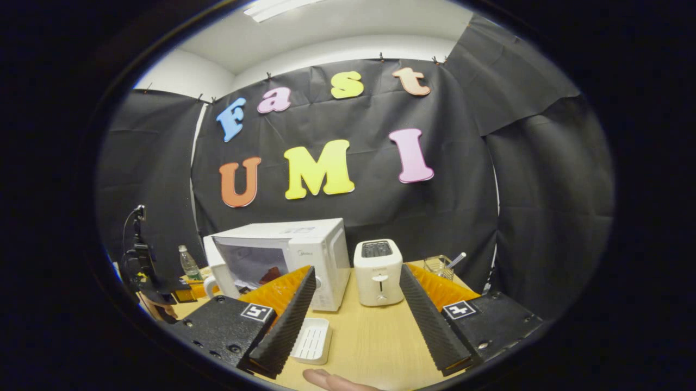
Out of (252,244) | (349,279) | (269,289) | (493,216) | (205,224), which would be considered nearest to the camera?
(269,289)

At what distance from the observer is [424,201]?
2.390 ft

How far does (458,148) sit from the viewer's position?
701 millimetres

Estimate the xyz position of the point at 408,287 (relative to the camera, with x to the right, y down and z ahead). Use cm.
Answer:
(4.4, 7.6, 11.2)

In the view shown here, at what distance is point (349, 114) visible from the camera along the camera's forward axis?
2.676ft

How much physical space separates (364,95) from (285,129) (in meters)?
0.486

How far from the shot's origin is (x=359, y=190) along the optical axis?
2.570 feet

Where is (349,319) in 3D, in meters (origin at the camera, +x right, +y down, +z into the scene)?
(-0.001, 0.337, 0.337)

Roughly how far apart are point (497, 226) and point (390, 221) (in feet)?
1.903

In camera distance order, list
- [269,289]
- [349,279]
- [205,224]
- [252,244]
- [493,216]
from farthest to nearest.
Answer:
[205,224] → [493,216] → [349,279] → [252,244] → [269,289]

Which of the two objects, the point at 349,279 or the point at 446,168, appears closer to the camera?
the point at 349,279

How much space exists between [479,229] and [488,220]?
70 millimetres

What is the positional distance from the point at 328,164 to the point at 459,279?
0.768 meters

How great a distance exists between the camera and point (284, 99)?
85.8 cm

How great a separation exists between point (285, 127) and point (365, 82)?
1.830ft

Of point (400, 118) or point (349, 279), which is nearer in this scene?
point (349, 279)

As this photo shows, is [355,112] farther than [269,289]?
Yes

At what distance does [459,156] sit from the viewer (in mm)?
699

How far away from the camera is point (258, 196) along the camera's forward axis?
85.1 cm

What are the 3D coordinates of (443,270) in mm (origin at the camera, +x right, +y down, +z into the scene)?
(265, 230, 407)

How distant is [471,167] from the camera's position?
26.89 inches

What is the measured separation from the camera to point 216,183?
0.829 meters

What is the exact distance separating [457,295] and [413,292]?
33mm
